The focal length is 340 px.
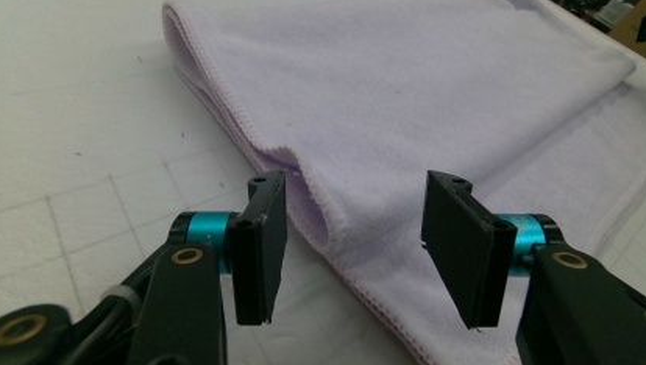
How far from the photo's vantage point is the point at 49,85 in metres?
0.146

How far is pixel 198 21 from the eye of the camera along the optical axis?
6.58 inches

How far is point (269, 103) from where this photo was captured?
0.161 m

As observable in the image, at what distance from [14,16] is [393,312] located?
8.83 inches

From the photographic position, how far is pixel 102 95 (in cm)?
15.0

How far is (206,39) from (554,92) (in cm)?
24.3

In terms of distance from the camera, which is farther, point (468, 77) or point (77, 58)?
point (468, 77)

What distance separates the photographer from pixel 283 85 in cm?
17.3

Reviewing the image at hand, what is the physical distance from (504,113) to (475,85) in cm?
2.9

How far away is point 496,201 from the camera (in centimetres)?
17.7

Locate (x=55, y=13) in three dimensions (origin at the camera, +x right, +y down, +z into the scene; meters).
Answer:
(-0.140, -0.089, 0.176)

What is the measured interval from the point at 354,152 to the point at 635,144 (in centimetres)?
25.0

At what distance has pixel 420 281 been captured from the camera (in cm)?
11.8

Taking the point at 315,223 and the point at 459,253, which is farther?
the point at 315,223

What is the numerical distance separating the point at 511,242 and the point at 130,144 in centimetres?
14.0

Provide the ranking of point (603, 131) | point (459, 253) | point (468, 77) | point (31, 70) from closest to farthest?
point (459, 253)
point (31, 70)
point (468, 77)
point (603, 131)

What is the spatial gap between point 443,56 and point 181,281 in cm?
23.5

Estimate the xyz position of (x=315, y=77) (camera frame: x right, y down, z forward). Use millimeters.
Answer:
(-4, -57, 184)

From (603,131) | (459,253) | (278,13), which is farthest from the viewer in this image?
(603,131)

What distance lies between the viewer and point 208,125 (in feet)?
0.512

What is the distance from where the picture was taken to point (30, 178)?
119 millimetres

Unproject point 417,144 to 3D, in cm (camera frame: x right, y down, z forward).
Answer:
(4.9, -2.0, 17.6)
